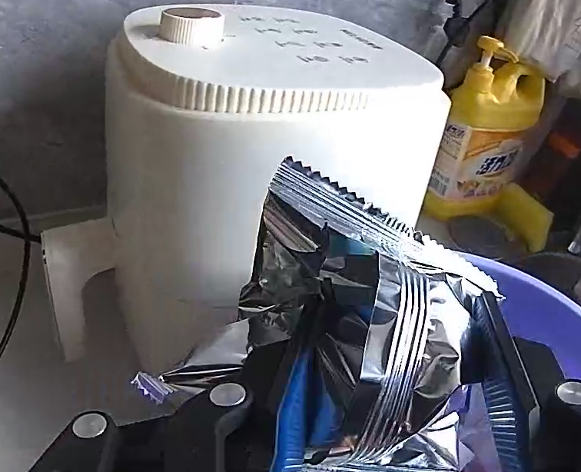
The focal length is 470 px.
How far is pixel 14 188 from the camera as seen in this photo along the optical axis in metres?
0.388

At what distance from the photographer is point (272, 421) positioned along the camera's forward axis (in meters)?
0.078

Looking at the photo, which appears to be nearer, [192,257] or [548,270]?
[192,257]

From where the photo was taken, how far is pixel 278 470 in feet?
0.234

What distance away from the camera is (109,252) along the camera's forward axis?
29.5 centimetres

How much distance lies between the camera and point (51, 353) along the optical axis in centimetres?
35.3

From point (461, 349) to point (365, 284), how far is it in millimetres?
27

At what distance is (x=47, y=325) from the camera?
37.4 cm

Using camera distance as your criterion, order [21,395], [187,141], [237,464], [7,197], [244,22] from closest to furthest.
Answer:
[237,464] < [187,141] < [244,22] < [21,395] < [7,197]

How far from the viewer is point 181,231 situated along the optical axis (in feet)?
0.745

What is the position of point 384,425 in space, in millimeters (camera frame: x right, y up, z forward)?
(20, -44, 101)

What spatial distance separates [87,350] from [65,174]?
159 mm

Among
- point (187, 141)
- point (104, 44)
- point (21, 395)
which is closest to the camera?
point (187, 141)

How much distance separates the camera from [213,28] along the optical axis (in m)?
0.236

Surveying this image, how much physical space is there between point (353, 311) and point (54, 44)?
353 mm

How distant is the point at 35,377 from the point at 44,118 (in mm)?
211

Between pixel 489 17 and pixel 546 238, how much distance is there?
0.294m

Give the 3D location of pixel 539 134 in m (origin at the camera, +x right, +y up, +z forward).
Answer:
(0.357, 0.145, 0.606)

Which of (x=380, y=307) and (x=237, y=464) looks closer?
(x=237, y=464)

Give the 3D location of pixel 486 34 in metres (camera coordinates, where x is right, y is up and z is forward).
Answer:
(0.227, 0.241, 0.493)

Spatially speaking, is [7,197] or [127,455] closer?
[127,455]

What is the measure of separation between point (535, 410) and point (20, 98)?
413mm

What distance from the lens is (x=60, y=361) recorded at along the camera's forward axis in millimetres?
349
